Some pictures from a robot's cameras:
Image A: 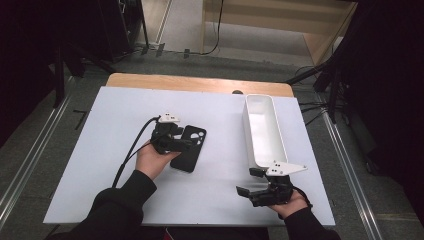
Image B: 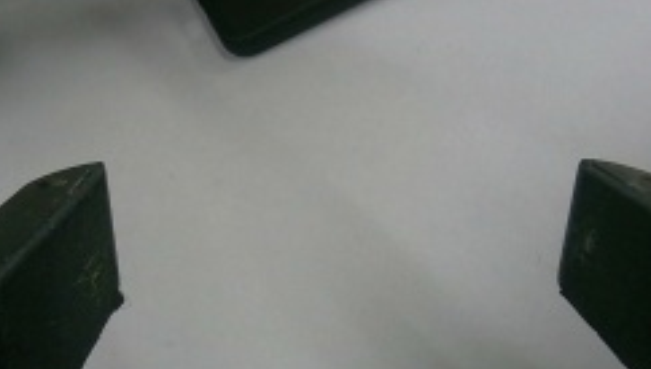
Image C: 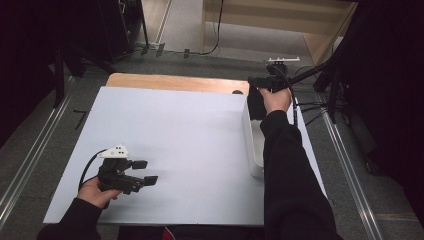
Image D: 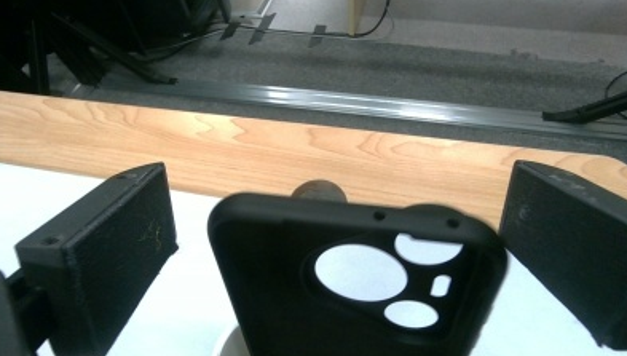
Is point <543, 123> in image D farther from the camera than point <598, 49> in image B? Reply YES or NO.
YES.
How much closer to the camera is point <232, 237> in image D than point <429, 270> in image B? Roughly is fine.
80 mm.
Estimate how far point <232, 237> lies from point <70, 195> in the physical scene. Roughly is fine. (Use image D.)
Around 278 mm.
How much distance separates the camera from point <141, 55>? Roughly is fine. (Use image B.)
Around 271 mm.
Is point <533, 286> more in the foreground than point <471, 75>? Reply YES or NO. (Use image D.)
YES.
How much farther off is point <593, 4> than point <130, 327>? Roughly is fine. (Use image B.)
Around 44 mm.
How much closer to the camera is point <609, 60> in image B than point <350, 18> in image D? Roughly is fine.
1179 mm.
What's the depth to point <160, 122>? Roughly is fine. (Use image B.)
Around 239 mm.
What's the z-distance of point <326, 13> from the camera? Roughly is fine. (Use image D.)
Around 1512 mm.
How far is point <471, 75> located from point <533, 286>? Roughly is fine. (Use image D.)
Around 1227 mm.
